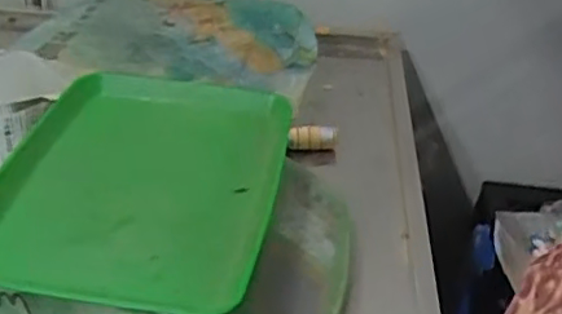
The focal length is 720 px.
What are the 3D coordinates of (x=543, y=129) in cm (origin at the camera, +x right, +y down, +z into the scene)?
(43.0, -4.5, 120.2)

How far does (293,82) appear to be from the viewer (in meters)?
0.861

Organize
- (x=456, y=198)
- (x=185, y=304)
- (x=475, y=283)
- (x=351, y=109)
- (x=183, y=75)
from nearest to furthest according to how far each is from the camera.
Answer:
1. (x=185, y=304)
2. (x=183, y=75)
3. (x=351, y=109)
4. (x=475, y=283)
5. (x=456, y=198)

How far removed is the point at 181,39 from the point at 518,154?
660 mm

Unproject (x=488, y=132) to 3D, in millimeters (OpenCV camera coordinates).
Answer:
(339, -40, 1193)

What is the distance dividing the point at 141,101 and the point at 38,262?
23.0 cm

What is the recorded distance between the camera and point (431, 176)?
1.202 m

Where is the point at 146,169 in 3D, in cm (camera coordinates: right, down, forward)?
(-11.5, 1.1, 61.6)

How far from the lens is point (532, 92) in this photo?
116.9 centimetres

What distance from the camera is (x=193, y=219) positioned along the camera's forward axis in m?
0.571

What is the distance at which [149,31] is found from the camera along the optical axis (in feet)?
2.777

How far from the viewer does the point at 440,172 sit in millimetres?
1204

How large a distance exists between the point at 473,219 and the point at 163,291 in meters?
0.858

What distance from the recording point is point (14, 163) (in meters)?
0.605

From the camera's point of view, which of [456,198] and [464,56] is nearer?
[464,56]

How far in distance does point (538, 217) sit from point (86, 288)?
82.4 centimetres

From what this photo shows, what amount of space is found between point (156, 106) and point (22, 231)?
7.92 inches

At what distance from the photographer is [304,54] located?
34.46 inches

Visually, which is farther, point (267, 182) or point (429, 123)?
point (429, 123)

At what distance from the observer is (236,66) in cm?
84.1

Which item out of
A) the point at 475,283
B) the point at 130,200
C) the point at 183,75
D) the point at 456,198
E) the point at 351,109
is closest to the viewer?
the point at 130,200

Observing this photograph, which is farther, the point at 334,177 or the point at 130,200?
the point at 334,177

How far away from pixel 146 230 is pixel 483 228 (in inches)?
27.41
